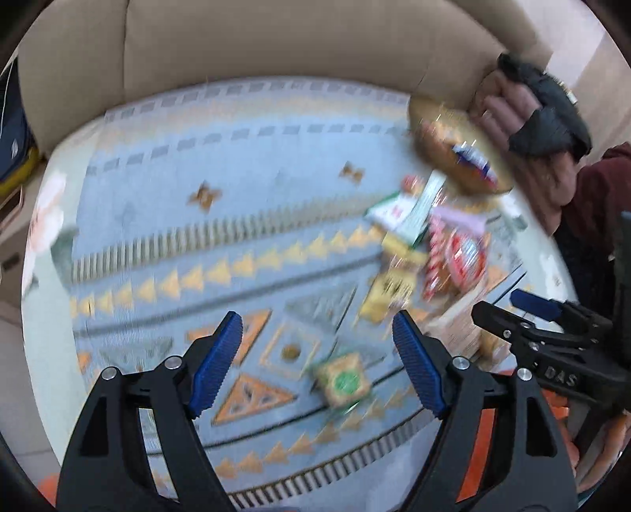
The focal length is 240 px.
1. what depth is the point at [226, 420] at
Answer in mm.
165 mm
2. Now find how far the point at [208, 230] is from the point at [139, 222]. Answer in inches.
3.3 in
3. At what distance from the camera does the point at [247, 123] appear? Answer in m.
0.315 m
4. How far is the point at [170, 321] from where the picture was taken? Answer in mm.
187 mm
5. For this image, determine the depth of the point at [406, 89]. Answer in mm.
496 mm
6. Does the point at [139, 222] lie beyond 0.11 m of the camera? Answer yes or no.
yes
